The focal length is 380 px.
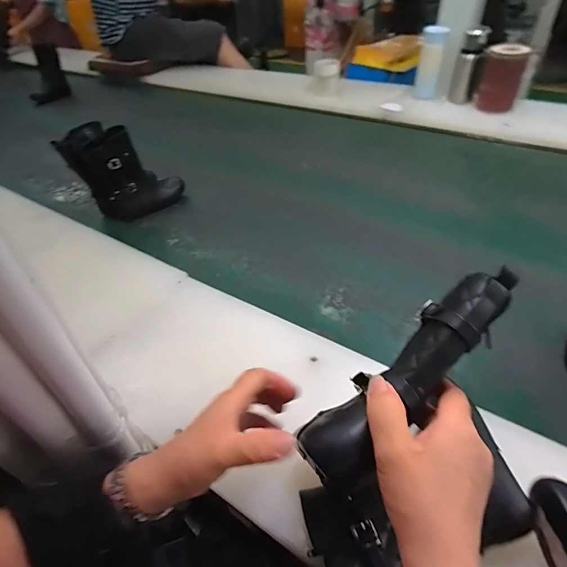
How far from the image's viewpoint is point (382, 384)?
27.7cm

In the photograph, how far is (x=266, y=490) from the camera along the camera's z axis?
0.44 metres

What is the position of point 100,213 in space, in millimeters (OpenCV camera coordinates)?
(-450, -172, 942)

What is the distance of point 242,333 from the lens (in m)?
0.57

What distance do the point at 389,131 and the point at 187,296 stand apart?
2.676ft

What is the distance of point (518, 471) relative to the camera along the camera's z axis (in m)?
0.36

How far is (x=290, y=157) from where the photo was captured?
1166 mm

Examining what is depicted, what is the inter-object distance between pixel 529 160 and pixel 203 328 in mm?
909

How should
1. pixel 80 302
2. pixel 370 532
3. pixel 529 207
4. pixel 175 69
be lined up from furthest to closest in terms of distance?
pixel 175 69, pixel 529 207, pixel 80 302, pixel 370 532

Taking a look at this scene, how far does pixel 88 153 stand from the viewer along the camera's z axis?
794 mm

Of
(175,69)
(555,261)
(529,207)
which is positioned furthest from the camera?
(175,69)

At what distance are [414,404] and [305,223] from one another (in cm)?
75.7

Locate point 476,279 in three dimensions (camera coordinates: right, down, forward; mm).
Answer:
(149, -3, 296)

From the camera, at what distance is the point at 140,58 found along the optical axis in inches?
70.71

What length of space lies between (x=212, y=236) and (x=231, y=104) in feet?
3.02

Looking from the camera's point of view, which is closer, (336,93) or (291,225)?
(291,225)

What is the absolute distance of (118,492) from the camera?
0.29 metres

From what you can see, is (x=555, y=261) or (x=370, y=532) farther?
(x=555, y=261)

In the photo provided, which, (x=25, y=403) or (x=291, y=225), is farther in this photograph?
(x=291, y=225)

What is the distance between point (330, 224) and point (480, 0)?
2.791 feet

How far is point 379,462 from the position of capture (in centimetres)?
24.2

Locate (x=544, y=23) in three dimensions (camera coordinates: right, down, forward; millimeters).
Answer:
(1243, -1235, 1823)

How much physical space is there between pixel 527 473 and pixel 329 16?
1723mm
